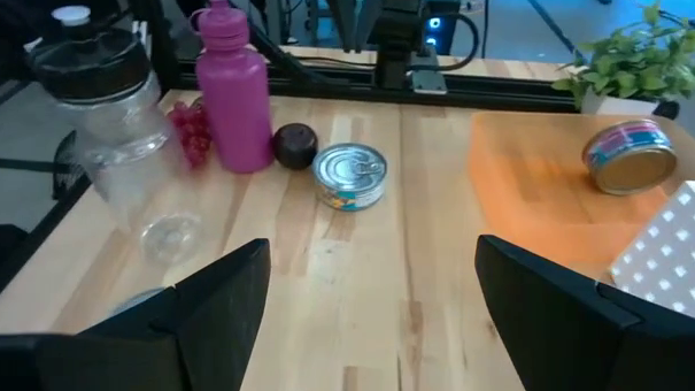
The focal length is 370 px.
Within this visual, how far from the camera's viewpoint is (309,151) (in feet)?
1.46

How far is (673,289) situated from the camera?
0.969 ft

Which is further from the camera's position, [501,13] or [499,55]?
[501,13]

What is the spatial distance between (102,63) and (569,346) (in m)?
0.27

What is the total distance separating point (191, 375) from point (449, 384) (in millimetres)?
282

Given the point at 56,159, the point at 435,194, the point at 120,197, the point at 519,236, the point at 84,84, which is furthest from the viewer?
the point at 56,159

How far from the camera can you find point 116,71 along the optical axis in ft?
0.77

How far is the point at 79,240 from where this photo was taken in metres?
0.38

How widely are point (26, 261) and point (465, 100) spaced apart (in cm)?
58.3

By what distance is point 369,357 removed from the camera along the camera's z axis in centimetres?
30.8

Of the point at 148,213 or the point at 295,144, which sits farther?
the point at 295,144

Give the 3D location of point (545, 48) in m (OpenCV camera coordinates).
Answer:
(1.469, -1.089, 2.754)

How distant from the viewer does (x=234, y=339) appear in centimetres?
8.0

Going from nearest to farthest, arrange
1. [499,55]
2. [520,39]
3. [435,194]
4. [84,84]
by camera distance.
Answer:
[84,84]
[435,194]
[499,55]
[520,39]

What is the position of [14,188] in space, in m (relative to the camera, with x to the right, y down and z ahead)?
(-1.480, -0.033, 1.638)

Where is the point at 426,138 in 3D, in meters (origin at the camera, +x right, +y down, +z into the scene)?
(0.112, -0.080, 0.527)

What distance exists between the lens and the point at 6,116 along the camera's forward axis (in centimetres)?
202.3

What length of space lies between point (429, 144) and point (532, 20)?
334.4 cm

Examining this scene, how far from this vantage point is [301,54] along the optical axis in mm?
687

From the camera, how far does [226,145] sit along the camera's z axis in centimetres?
43.6

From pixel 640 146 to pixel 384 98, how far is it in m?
0.34

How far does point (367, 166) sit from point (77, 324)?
1.025ft
